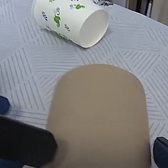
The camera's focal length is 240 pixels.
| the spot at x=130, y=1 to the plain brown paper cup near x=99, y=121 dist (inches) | 46.8 |
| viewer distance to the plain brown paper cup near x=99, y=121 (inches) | 4.7 |
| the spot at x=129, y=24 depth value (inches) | 13.2 |
